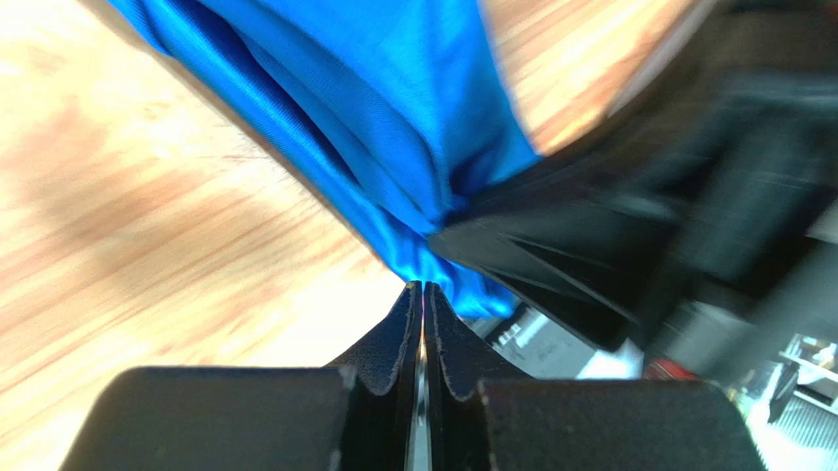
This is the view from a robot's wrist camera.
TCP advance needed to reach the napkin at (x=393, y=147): 0.02 meters.
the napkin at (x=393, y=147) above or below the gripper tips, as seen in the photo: Above.
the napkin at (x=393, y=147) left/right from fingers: Left 0.01 meters.
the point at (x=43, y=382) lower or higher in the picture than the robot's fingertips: Lower.
